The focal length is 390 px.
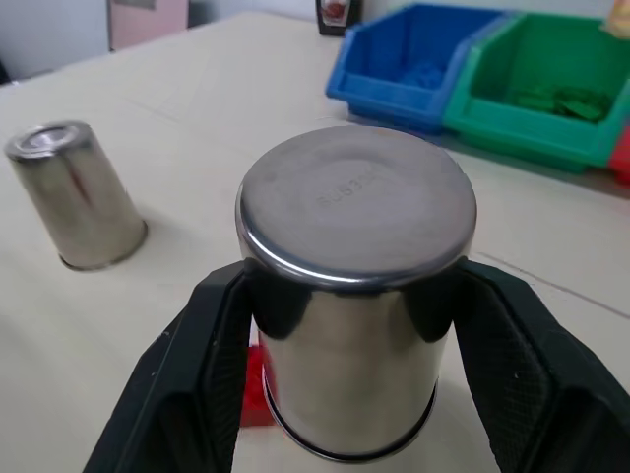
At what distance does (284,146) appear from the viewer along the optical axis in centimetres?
10.0

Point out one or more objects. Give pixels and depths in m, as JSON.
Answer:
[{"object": "cup", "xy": [355, 286], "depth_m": 0.067}]

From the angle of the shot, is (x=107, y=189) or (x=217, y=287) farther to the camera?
(x=107, y=189)

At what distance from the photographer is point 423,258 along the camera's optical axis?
0.070 metres

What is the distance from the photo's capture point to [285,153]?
9.8 centimetres

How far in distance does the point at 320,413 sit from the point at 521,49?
0.436 m

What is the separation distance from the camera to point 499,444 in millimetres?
71

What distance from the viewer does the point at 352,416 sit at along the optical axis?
0.298 ft

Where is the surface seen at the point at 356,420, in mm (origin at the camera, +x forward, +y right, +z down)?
(92, 11, 44)

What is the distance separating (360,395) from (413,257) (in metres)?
0.036

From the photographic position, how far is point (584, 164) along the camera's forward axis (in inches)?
11.53

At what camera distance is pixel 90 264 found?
250mm

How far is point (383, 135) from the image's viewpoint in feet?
0.336

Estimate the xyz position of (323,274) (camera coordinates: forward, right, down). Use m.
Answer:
(0.068, 0.002, 0.007)

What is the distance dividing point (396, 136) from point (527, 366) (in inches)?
2.46

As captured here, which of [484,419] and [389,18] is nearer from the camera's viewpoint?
[484,419]

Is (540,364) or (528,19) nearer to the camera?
(540,364)

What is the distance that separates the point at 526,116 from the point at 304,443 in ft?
0.950
